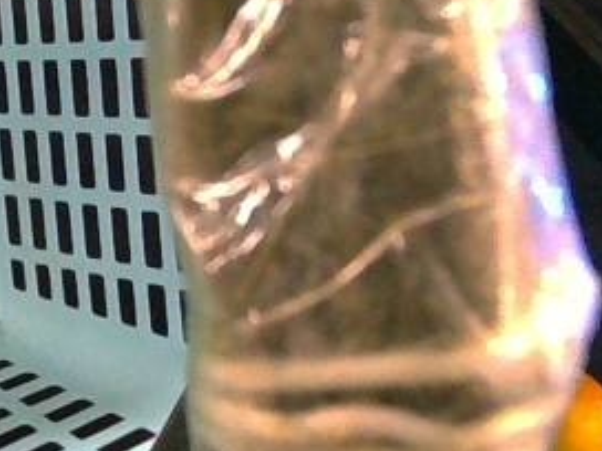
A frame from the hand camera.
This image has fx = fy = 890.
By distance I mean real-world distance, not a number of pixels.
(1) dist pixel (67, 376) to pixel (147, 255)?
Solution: 0.057 m
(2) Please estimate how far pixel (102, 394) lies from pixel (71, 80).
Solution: 0.114 m
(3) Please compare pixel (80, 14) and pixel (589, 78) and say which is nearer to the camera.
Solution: pixel (80, 14)
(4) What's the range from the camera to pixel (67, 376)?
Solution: 0.328 m
